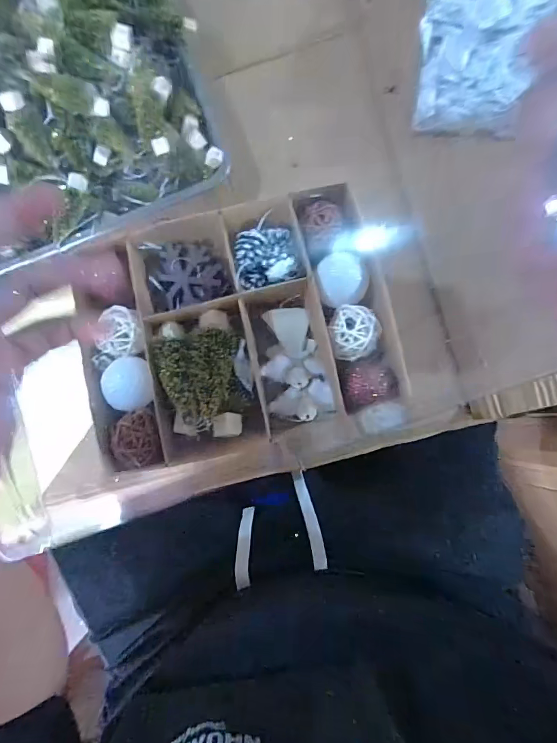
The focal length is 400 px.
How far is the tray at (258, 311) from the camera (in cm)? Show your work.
Edges: (83, 362), (389, 300)
True size ≈ 22.2 cm
Size in pixels = √((389 − 83)² + (362 − 300)²) = 312 px
Depth = focal length × true size / size in pixels = 400 × 22.2 / 312 = 28.5 cm
